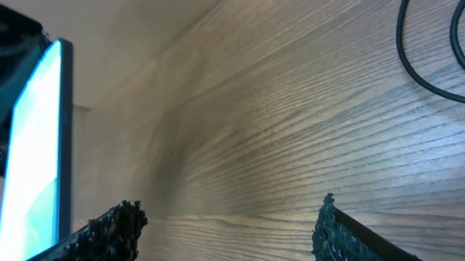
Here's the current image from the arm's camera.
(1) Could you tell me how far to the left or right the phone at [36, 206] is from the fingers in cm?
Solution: left 10.4
